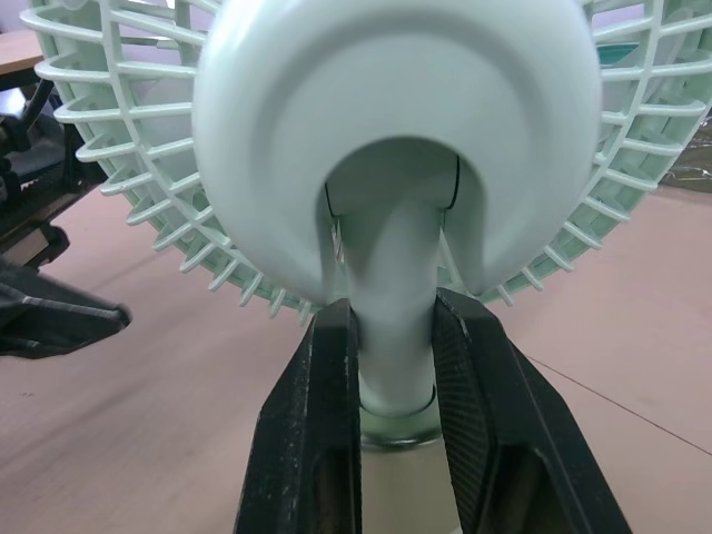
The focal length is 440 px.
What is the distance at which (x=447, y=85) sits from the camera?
53 millimetres

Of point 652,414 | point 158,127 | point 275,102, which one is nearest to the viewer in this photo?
point 275,102

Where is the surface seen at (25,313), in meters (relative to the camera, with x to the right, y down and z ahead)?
(-0.077, 0.009, 0.101)

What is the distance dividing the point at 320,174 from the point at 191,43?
0.124 feet

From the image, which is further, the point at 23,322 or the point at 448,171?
the point at 23,322

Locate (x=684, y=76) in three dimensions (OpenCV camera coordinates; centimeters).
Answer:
(5.9, -3.6, 7.9)

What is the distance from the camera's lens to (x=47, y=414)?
234 millimetres

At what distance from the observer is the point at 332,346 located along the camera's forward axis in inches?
2.69

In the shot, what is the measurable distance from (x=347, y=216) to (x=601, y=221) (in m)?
0.059

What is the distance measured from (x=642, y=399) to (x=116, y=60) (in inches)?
9.18

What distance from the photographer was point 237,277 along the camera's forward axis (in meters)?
0.102

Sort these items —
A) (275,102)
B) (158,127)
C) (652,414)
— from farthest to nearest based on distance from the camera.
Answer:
1. (652,414)
2. (158,127)
3. (275,102)

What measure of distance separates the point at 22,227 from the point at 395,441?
0.155 meters

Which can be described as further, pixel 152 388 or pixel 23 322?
pixel 152 388

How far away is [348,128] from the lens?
0.182 ft

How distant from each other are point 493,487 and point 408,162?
4.7 centimetres

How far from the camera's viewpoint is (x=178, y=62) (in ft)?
0.262

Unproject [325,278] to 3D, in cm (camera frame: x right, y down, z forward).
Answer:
(-0.5, 0.1, 7.1)

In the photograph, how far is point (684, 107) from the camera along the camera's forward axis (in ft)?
0.258

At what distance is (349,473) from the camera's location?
0.060m

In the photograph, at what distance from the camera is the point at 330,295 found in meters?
0.074

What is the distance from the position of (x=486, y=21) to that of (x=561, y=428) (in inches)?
2.10
